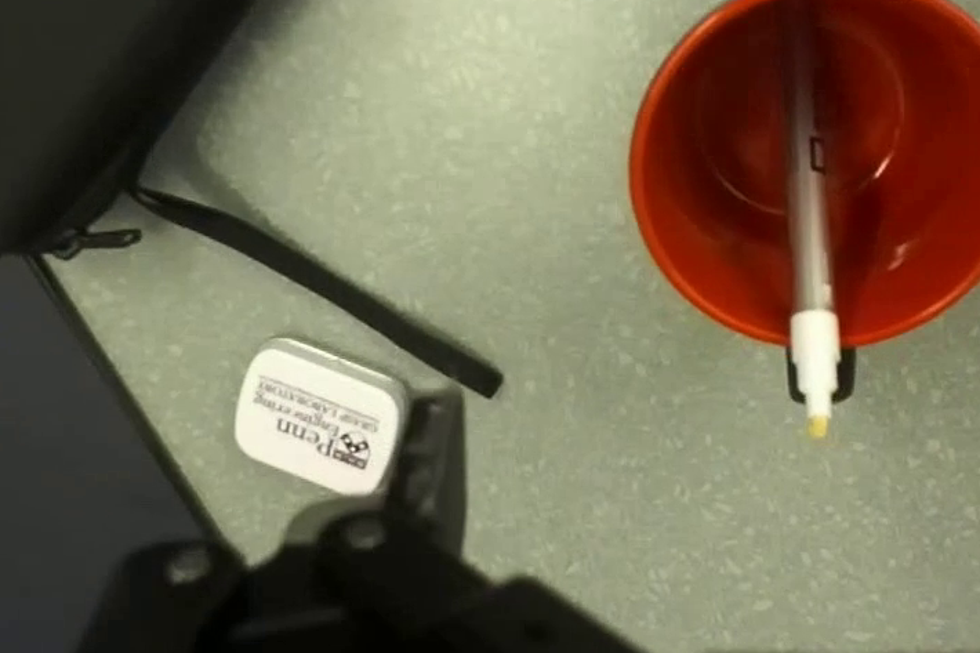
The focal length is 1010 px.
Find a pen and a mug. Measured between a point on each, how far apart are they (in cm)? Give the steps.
Pen: at (810, 229), depth ≈ 24.8 cm
Mug: at (942, 135), depth ≈ 26.9 cm
Offset across the image ≈ 4.8 cm
Depth offset = 26.9 − 24.8 = 2.1 cm
Distance = √(offset across the image² + depth offset²) = √(4.8² + 2.1²) = 5.2 cm
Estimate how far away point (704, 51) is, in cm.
27.9
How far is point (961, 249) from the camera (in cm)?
24.3
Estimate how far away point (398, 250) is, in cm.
35.0
